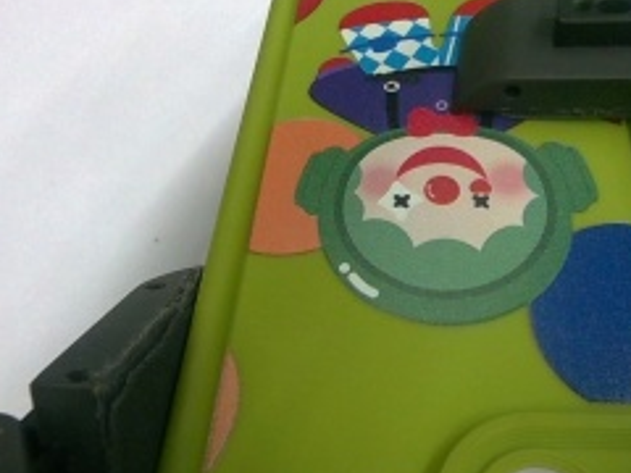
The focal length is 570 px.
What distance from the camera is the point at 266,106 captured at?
0.323ft

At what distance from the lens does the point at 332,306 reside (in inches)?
3.06

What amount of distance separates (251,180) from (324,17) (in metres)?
0.039

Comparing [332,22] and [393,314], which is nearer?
[393,314]

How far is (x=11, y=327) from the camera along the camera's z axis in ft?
0.574

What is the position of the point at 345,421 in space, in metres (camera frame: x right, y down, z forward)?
(0.004, 0.023, 0.070)

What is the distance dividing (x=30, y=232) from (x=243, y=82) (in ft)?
0.278

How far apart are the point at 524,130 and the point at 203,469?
67 mm

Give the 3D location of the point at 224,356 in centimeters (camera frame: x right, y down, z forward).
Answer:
(-1.2, 1.6, 7.7)

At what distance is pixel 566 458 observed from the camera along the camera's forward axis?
61 millimetres

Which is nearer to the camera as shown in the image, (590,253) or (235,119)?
(590,253)

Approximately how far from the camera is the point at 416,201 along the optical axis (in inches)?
3.30

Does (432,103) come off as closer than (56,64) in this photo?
Yes

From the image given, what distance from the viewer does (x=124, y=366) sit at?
6.6 cm

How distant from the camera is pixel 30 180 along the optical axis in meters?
0.196

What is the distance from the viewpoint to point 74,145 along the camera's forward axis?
201 millimetres

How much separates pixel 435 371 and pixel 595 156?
0.138 ft
